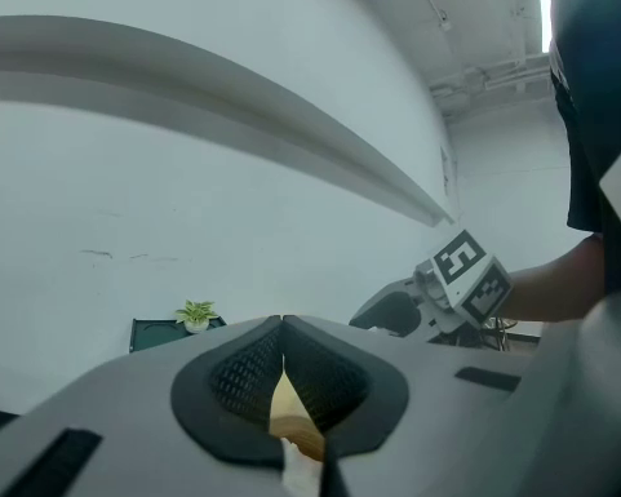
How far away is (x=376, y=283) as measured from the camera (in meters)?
1.16

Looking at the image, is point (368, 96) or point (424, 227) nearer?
point (368, 96)

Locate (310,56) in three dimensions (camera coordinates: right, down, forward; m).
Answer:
(0.029, -0.650, 0.485)

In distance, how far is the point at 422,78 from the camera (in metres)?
1.67

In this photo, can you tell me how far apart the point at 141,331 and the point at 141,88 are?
630 mm

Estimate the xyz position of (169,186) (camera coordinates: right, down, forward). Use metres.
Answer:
(-0.353, -0.153, 0.396)

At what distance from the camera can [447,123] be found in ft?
7.83

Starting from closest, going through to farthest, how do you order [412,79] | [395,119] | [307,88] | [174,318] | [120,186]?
[120,186]
[174,318]
[307,88]
[395,119]
[412,79]

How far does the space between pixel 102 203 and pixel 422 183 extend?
5.326 ft

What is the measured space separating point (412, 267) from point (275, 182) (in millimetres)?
1457

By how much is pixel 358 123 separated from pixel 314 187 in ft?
1.03

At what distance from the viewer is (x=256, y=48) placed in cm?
34.9

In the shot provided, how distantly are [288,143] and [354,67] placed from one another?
51.9 centimetres

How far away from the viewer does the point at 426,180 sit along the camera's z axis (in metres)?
1.33

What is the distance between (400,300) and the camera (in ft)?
0.86

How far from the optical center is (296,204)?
692 mm

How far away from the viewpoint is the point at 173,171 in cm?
39.7

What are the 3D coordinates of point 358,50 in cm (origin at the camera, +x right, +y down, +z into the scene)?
(29.1, -98.0, 70.5)

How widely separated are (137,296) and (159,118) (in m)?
0.47

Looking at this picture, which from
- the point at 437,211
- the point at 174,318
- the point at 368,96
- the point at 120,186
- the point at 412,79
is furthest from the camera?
the point at 437,211

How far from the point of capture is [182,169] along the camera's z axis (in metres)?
0.41

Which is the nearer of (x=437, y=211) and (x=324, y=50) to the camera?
(x=324, y=50)

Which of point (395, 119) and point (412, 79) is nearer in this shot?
point (395, 119)
